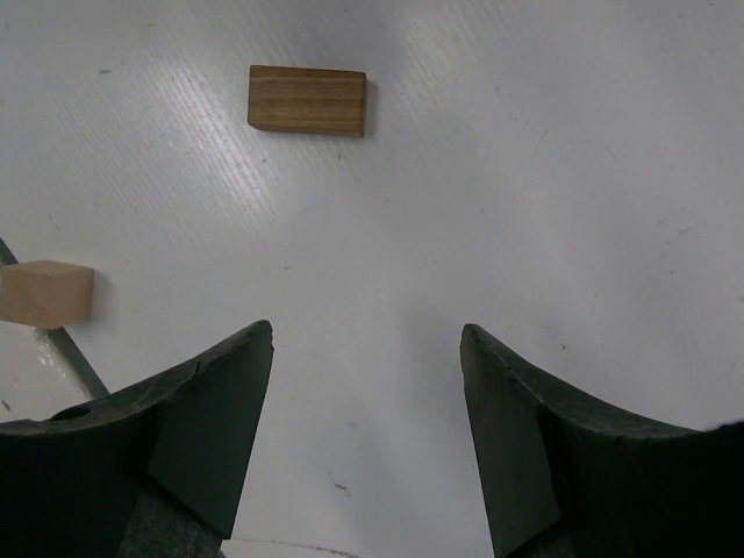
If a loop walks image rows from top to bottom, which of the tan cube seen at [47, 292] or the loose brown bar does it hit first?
the loose brown bar
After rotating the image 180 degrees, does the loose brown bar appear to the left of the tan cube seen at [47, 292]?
yes
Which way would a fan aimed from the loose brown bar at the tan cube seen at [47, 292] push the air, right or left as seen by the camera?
left
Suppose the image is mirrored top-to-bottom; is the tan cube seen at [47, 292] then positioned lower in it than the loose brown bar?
no
